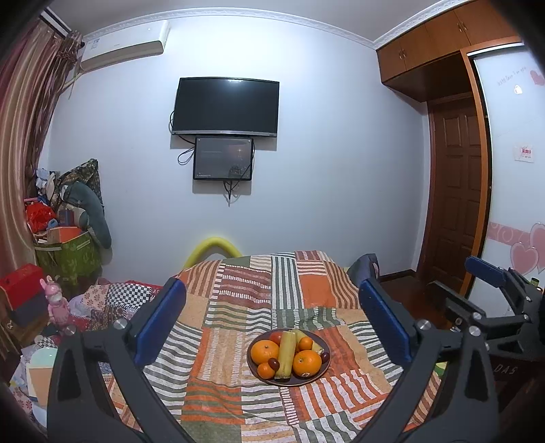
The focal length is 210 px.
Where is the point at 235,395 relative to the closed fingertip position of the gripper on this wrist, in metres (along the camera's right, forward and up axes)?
(-0.074, 0.166, -0.306)

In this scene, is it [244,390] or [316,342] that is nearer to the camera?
[244,390]

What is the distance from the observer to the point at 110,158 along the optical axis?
115.7 cm

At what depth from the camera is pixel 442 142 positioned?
1.53 meters

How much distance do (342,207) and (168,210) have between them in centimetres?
133.9

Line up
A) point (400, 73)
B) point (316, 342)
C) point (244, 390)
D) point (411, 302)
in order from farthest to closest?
point (411, 302) → point (400, 73) → point (316, 342) → point (244, 390)

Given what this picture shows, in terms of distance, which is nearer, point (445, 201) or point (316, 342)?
point (316, 342)

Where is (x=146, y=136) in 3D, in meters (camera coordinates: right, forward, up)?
(-0.907, 1.208, 0.595)

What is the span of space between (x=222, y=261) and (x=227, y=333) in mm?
325

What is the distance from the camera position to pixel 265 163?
144.6 cm

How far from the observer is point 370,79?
1495 millimetres

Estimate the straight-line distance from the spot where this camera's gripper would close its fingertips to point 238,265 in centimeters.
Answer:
65.6

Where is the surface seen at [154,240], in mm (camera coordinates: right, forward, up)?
(-876, 1355, -152)

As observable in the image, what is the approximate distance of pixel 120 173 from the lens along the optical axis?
120.4 centimetres

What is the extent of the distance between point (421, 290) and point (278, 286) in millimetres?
1889

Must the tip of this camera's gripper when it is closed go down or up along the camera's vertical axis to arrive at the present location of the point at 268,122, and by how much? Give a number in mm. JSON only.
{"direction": "up", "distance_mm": 706}

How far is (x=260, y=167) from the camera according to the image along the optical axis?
1.45 metres

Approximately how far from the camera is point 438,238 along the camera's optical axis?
5.461 feet

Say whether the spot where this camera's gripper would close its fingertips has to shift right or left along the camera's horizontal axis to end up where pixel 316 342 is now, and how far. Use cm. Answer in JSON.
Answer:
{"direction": "right", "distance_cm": 10.7}

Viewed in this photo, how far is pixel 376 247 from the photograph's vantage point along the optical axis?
1.82 meters

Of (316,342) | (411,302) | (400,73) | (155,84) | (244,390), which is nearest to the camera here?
(244,390)

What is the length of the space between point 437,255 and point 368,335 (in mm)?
1874

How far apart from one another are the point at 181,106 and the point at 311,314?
141.6 centimetres

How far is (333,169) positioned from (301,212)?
16.90 inches

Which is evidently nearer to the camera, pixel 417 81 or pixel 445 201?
pixel 417 81

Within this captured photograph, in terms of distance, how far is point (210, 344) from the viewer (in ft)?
1.45

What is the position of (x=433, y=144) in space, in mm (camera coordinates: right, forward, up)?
(1708, 1650, 810)
